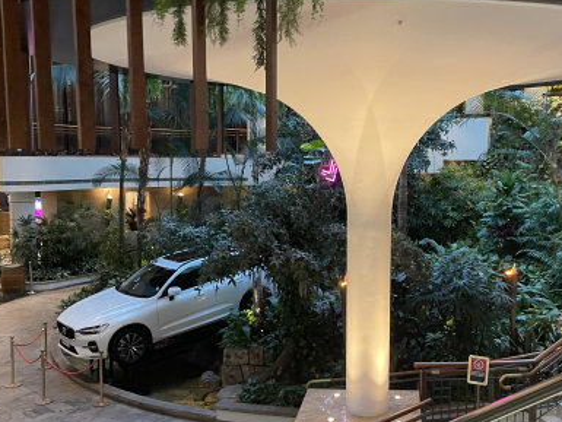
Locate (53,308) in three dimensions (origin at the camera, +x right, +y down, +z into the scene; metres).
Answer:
(-4.84, 2.09, 14.59)

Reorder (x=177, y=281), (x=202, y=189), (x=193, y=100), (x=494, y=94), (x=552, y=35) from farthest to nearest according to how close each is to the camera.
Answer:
1. (x=202, y=189)
2. (x=494, y=94)
3. (x=177, y=281)
4. (x=552, y=35)
5. (x=193, y=100)

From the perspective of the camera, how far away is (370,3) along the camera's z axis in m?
4.54

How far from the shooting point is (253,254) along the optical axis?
9.02m

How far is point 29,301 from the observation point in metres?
15.4

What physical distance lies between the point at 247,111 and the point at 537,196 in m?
8.18

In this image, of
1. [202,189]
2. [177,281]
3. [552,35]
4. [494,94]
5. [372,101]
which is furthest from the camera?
[202,189]

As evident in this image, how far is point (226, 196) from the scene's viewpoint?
77.8 ft

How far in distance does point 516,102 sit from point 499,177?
186cm

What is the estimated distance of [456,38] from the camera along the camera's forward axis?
17.2 feet

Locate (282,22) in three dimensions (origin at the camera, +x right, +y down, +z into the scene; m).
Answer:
(0.01, -1.09, 3.84)

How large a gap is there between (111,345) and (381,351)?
203 inches

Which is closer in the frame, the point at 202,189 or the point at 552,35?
the point at 552,35

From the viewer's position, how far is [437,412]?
292 inches

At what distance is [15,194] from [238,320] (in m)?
11.7

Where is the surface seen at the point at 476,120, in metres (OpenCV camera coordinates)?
(5.39, -2.50, 17.86)

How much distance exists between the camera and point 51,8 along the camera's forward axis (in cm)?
479

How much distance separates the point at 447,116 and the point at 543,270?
13.0 feet

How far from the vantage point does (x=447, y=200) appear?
1490 cm

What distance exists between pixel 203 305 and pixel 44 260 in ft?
26.5

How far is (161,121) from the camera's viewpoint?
1833cm

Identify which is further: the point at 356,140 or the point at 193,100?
the point at 356,140

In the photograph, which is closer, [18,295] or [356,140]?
[356,140]
